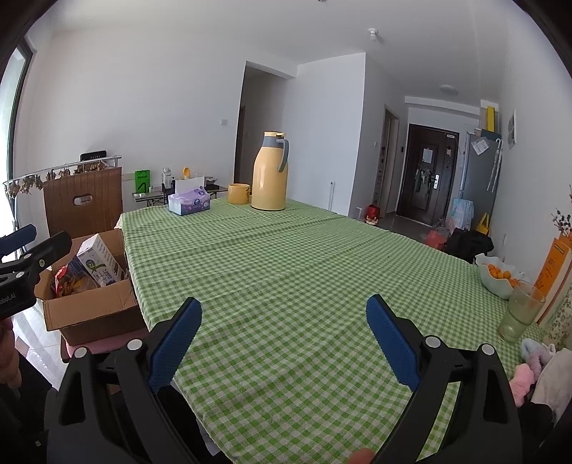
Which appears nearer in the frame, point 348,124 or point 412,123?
point 348,124

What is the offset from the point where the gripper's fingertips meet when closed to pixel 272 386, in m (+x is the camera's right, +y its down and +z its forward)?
(-0.014, 0.127, 0.069)

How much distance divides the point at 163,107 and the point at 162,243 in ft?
8.309

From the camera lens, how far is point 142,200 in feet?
6.258

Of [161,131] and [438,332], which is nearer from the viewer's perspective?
[438,332]

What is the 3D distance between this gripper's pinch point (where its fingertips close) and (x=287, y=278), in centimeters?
29.1

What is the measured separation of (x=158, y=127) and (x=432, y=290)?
2924 millimetres

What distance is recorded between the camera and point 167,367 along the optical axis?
0.067 meters

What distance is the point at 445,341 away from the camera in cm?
25.5

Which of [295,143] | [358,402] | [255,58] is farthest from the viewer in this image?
[295,143]

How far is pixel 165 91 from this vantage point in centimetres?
198.0

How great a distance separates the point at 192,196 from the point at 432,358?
2.631ft

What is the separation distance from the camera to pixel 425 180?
400.8 centimetres

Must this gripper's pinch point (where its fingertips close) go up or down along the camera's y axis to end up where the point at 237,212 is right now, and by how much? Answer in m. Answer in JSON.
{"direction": "up", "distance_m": 0.127}

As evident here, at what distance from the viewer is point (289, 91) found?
334.9 centimetres

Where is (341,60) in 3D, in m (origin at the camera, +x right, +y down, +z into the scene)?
(0.880, -2.709, 2.507)

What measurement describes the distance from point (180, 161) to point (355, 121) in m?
2.434

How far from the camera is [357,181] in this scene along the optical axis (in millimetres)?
3022

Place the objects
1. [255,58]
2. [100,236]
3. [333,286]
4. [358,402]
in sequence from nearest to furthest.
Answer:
[358,402]
[333,286]
[100,236]
[255,58]

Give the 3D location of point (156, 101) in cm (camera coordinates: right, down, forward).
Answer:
(-154.5, -163.0, 196.3)

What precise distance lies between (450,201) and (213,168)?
15.121 feet

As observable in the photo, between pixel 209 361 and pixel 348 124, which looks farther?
pixel 348 124

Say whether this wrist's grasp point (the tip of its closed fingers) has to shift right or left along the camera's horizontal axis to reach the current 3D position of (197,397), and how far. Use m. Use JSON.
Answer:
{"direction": "left", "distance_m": 0.091}

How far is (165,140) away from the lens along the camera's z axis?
225.9 cm

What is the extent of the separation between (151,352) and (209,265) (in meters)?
0.381

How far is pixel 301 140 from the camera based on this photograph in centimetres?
342.4

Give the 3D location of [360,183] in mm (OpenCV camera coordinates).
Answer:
(1147, -789, 3111)
